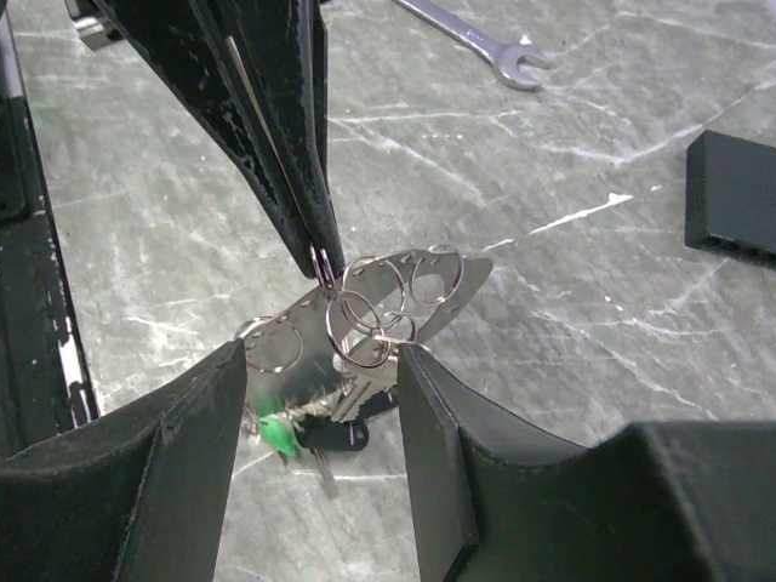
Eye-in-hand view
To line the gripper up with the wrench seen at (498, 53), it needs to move 14.5 cm right.
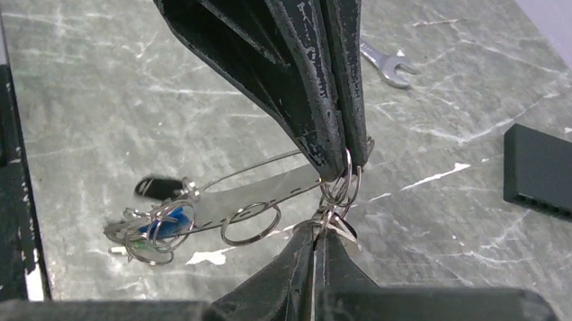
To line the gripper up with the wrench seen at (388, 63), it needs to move 7.6 cm right.
